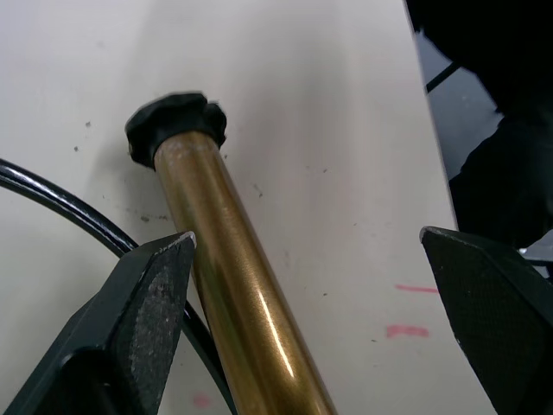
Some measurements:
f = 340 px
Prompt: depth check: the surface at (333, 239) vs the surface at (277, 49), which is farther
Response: the surface at (277, 49)

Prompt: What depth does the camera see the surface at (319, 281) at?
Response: 15.8 cm

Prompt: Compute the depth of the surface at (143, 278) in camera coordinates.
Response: 6.7 cm

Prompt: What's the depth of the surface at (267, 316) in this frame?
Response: 11.1 cm

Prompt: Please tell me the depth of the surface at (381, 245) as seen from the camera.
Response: 17.4 cm

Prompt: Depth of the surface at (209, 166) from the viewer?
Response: 14.0 cm

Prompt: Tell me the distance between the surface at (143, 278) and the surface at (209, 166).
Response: 7.9 cm

